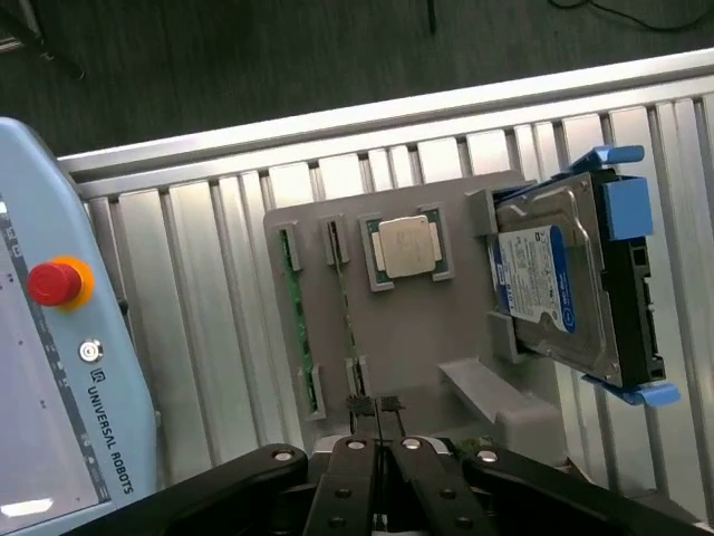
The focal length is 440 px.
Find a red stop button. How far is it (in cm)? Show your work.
Location: (52, 281)
Edge pixels: (54, 261), (54, 305)
Span in the image = 305 - 261 = 44 px
True span: about 2.8 cm
Distance from the camera = focal length * true span / span in the image = 440 * 2.8 / 44 = 28.0 cm
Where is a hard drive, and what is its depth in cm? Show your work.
Location: (569, 246)
Edge pixels: (566, 177), (582, 371)
Span in the image = sqrt((582 - 566)^2 + (371 - 177)^2) = 195 px
True span: about 10.1 cm
Distance from the camera = focal length * true span / span in the image = 440 * 10.1 / 195 = 22.8 cm
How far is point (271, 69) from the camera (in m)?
1.18
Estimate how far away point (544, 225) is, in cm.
24.3
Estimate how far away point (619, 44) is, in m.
1.23
